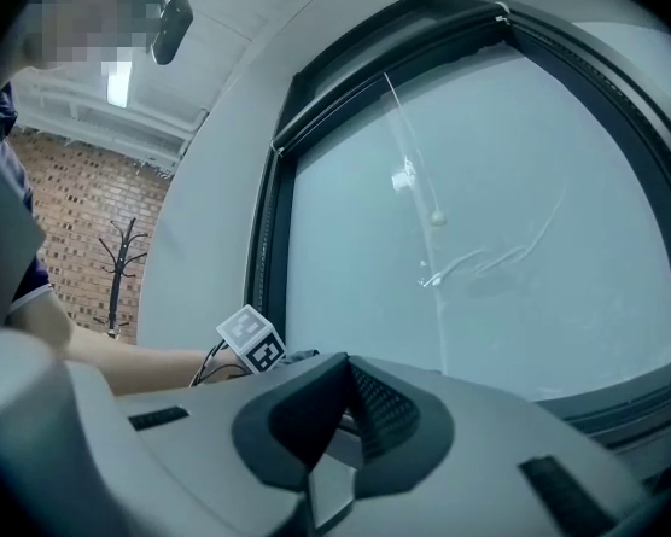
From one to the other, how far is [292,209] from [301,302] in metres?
0.314

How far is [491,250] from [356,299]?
0.804 ft

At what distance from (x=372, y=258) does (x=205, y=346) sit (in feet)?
1.553

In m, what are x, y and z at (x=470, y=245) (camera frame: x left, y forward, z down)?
(-0.196, 0.228, -0.033)

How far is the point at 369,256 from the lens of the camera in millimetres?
348

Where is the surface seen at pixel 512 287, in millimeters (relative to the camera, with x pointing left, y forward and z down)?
(-232, 180, 27)

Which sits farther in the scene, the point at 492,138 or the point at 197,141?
the point at 197,141

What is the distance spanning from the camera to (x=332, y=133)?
0.516 meters

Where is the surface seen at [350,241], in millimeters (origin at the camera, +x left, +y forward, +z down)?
(-32, 389, -57)

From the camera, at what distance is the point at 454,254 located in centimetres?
24.3

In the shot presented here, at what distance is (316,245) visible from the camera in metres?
0.465

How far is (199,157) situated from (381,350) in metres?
0.724

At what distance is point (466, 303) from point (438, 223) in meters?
0.128

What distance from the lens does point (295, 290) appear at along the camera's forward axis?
0.498m

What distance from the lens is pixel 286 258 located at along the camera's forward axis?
0.546m

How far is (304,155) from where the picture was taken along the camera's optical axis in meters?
0.607

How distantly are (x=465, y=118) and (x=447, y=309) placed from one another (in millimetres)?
360

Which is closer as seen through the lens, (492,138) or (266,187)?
(492,138)

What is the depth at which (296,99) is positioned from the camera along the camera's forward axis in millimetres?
757

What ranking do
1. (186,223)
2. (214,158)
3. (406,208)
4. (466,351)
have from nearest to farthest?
(466,351)
(406,208)
(186,223)
(214,158)

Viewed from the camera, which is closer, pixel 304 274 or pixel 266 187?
pixel 304 274

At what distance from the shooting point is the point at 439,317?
9.53 inches

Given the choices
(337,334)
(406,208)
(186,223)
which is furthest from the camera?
(186,223)
